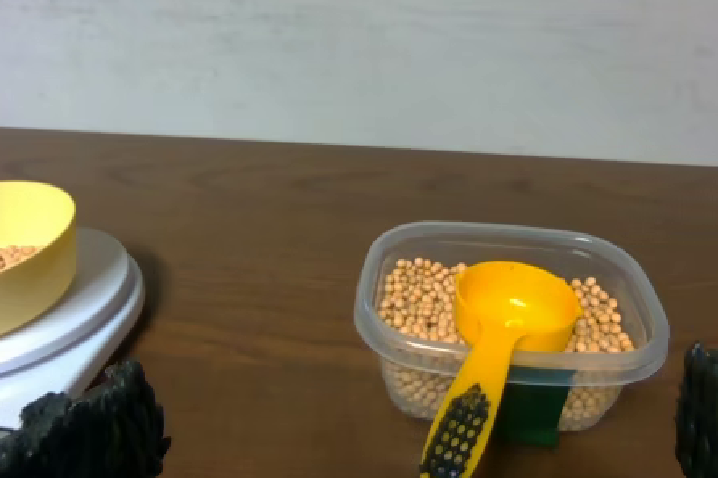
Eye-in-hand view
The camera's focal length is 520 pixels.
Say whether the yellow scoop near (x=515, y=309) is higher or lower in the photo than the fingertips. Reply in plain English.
In the photo, the yellow scoop near (x=515, y=309) appears higher than the fingertips.
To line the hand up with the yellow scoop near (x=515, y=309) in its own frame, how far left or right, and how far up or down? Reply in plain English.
To line the gripper up with the yellow scoop near (x=515, y=309) in its own frame, it should move 59mm to the right and 88mm down.
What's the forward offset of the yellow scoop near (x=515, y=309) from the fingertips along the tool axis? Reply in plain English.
The remaining forward travel before the fingers are even with the yellow scoop near (x=515, y=309) is 168mm.
